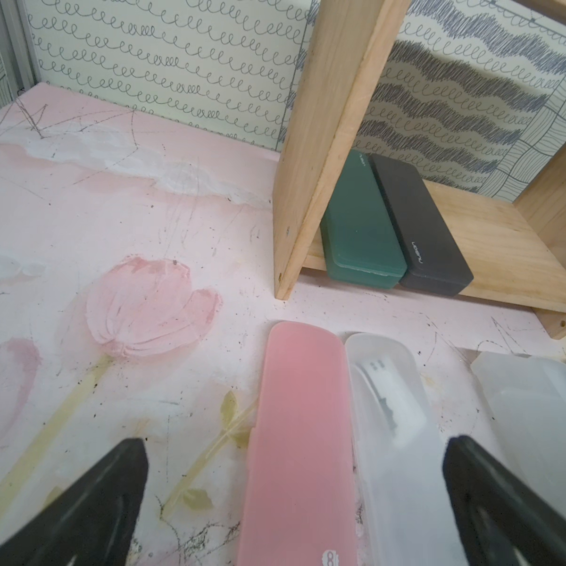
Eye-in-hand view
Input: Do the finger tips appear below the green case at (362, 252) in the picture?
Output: yes
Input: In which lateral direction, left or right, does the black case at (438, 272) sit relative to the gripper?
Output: right
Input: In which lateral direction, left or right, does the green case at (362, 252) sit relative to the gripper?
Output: right
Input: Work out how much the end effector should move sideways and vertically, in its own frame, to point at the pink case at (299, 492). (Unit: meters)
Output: right by 0.003 and down by 0.131
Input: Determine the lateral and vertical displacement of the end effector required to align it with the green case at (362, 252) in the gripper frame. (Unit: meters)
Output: right by 0.059 and down by 0.021
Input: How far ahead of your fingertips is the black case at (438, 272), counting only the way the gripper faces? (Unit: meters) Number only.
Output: 0.200
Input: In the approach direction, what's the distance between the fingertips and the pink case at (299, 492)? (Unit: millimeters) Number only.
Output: 67
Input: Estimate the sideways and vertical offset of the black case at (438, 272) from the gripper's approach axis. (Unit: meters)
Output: right by 0.131 and down by 0.042
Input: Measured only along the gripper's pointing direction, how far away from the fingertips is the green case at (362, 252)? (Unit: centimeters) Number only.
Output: 19.5
